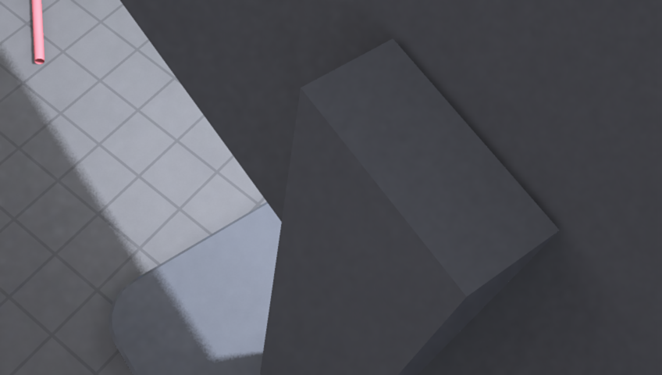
the spot at pixel [204, 249]/the spot at pixel [445, 348] closer to camera	spot at pixel [445, 348]
measured depth of the spot at pixel [613, 262] (cm)	14
distance camera to the spot at pixel [48, 34] (cm)	49
